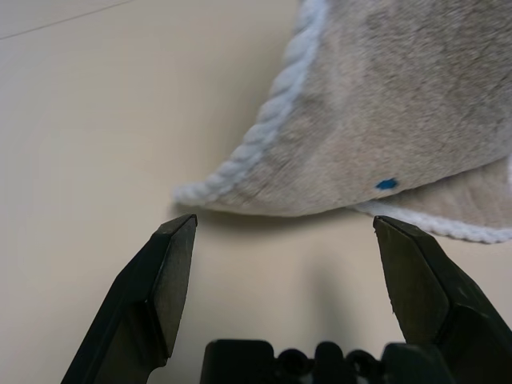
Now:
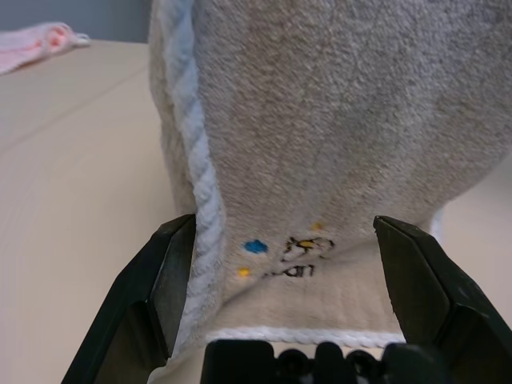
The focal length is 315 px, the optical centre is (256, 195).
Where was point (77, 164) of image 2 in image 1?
[186, 29]
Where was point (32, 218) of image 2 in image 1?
[144, 60]
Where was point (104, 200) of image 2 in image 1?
[208, 62]
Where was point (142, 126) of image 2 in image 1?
[250, 14]
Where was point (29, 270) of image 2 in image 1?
[139, 95]
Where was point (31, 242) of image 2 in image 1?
[142, 77]
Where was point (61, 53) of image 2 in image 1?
out of view
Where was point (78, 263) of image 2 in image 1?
[180, 101]
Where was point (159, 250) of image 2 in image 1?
on the gripper
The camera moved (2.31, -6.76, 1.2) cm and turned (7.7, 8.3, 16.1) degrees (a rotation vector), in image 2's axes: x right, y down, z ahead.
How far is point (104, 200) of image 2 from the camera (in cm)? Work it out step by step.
In image 1: (208, 62)
Lens distortion: small
Without the rotation = (208, 62) rotated by (-7.7, -8.3, -16.1) degrees = (134, 129)
Disparity in y = 129 - 200 = -71 px
Pixels from centre = 129 - 195 = -66 px
Depth = (focal length * move down - pixels from centre * move ahead) / disparity = (315 * (-6.76) - (-66) * 1.2) / (-71) = (-2129.4 - (-79.2)) / (-71) = -2050.2 / (-71) = 28.9 cm
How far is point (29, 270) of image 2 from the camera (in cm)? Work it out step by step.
In image 1: (139, 95)
Lens distortion: small
Without the rotation = (139, 95) rotated by (-7.7, -8.3, -16.1) degrees = (69, 178)
Disparity in y = 178 - 270 = -92 px
Pixels from centre = 178 - 195 = -17 px
Depth = (focal length * move down - pixels from centre * move ahead) / disparity = (315 * (-6.76) - (-17) * 1.2) / (-92) = (-2129.4 - (-20.4)) / (-92) = -2109 / (-92) = 22.9 cm
